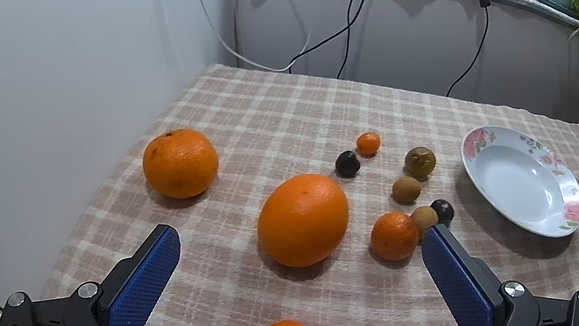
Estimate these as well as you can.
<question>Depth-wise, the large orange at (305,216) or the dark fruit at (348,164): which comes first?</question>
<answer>the large orange</answer>
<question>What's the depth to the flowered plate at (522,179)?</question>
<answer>11 inches</answer>
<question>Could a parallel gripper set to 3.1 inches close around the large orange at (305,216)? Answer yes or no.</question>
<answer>yes</answer>
